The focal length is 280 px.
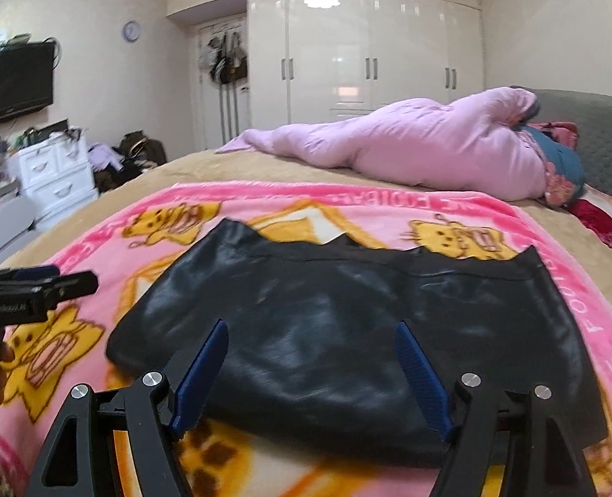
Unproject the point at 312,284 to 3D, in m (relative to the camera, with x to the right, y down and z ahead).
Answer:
(0.007, 0.036, 0.275)

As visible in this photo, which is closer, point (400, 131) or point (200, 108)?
point (400, 131)

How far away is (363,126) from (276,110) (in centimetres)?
195.2

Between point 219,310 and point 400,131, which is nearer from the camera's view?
point 219,310

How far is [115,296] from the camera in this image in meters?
0.319

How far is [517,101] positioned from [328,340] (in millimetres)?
1109

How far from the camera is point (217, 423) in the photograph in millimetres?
171

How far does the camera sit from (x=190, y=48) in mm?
2592

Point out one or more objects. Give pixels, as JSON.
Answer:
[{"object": "blanket", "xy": [583, 295]}, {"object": "wall television", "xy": [7, 85]}]

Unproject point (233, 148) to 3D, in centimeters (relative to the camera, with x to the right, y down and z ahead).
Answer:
(-43.9, -60.4, 154.6)

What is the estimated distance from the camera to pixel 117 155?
1.528 meters

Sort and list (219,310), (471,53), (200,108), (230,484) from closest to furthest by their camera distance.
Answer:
1. (230,484)
2. (219,310)
3. (471,53)
4. (200,108)

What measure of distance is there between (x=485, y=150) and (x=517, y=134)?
27.1 centimetres

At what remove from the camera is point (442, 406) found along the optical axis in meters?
0.062

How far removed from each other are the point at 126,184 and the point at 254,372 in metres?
1.160

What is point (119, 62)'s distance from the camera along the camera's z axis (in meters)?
1.613

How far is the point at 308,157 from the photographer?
1.040 meters

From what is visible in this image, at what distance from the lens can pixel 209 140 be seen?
3.245 metres
